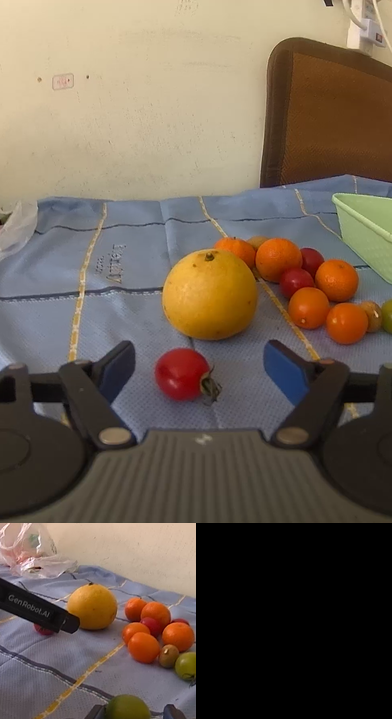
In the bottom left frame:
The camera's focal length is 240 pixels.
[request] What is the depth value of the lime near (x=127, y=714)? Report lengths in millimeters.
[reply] 146 millimeters
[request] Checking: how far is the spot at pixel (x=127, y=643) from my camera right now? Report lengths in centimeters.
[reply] 25 centimeters
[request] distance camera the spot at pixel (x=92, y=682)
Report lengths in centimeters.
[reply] 21 centimeters
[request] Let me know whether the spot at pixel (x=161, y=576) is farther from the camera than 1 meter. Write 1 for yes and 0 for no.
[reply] 0
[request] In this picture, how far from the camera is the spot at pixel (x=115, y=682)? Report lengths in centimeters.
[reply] 21 centimeters
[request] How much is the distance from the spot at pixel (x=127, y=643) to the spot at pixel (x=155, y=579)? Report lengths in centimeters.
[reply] 38 centimeters
